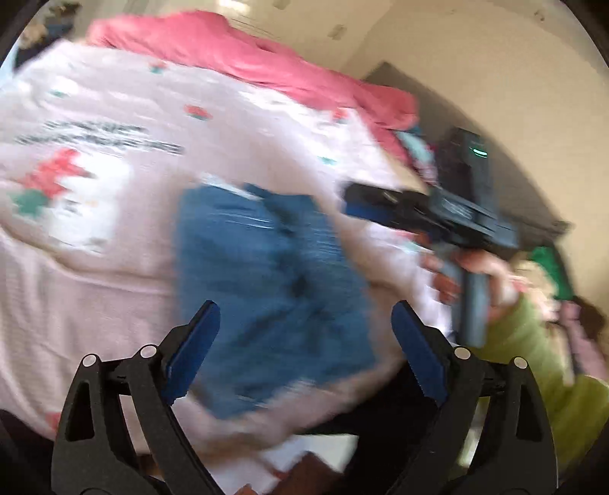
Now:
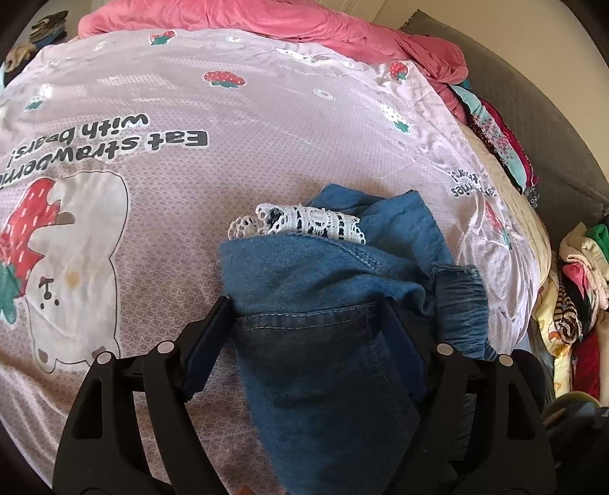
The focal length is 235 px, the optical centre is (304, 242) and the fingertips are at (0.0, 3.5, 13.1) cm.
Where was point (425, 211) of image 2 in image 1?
[316, 213]
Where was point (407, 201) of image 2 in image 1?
[301, 200]
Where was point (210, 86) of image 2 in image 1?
[188, 116]
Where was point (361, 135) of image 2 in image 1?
[289, 164]
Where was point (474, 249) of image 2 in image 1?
[368, 247]
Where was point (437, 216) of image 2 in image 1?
[333, 219]
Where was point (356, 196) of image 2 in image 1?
[268, 195]
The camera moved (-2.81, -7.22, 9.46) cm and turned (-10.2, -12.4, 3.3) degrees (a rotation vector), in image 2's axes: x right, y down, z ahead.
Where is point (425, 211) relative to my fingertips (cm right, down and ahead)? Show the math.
Match in image 1: (316, 213)
Lens distortion: too large to triangulate
Estimated depth ≈ 18.4 cm
Right of the camera ≈ 10.6 cm
Down from the camera ≈ -2.7 cm
Offset = (right, down, depth) − fingertips = (10.6, -2.7, 18.4) − (0.0, 3.5, 13.1) = (10.6, -6.2, 5.3) cm
Between the fingers? no
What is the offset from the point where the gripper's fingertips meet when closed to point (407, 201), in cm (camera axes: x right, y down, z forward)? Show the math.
Match in image 1: (301, 200)
Lens distortion: too large to triangulate
Estimated depth ≈ 18.2 cm
Right of the camera ≈ 8.7 cm
Down from the camera ≈ -3.5 cm
Offset = (right, down, depth) − fingertips = (8.7, -3.5, 18.2) − (0.0, 3.5, 13.1) = (8.7, -7.0, 5.1) cm
Between the fingers? no
